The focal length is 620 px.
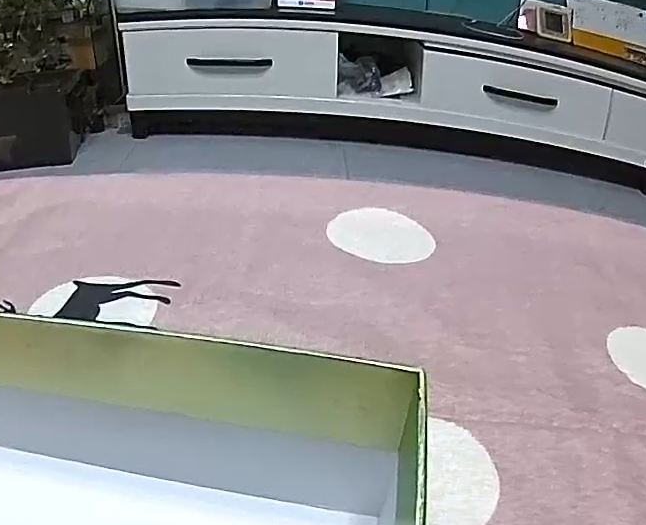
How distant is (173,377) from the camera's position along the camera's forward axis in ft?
0.63

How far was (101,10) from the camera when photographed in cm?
174.2

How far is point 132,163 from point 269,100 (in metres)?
0.43

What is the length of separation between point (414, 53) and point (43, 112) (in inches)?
41.25

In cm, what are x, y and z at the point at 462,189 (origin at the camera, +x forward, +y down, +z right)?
(163.1, -20.6, 37.8)

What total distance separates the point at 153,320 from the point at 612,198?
1780mm

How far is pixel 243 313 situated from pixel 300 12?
1510 millimetres

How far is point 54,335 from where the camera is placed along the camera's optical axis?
18.8cm

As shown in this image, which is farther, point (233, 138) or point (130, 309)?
point (233, 138)

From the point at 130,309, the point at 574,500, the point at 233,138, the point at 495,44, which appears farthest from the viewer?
the point at 233,138

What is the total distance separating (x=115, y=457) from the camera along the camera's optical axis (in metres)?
0.21

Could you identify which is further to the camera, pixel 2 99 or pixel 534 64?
pixel 534 64

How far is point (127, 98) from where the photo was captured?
1717 mm

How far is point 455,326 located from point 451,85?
1523 mm

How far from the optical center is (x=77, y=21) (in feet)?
5.59

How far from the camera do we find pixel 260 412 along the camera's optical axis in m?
0.20

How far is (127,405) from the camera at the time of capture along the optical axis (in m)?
0.20

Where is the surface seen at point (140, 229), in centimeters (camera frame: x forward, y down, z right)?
(39.3, -2.4, -11.8)

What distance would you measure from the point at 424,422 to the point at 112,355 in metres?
0.10

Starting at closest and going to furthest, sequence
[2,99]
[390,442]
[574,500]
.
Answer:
[390,442] < [574,500] < [2,99]

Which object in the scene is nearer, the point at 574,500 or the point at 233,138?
the point at 574,500

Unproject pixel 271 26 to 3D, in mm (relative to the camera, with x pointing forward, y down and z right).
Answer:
(1619, -655, -105)

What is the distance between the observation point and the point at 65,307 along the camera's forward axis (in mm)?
317
